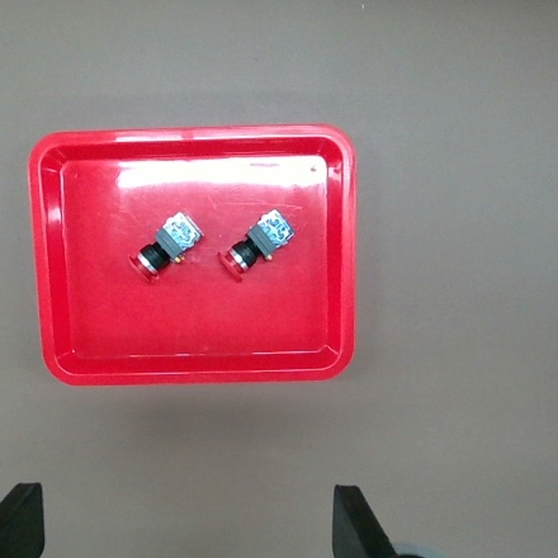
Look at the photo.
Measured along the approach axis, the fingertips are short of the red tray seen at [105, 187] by 38 centimetres.
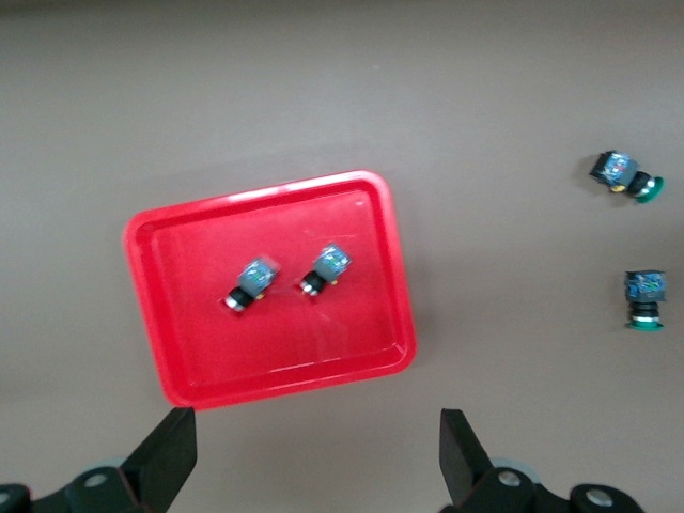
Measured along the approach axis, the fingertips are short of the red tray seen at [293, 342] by 39 centimetres.
